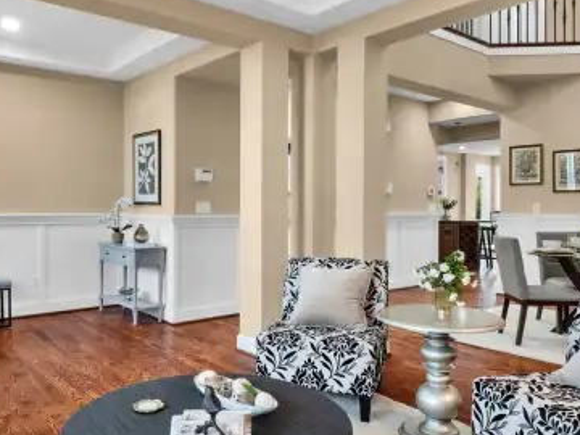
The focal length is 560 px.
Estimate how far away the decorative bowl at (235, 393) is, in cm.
200.4
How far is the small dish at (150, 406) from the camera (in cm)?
205.4
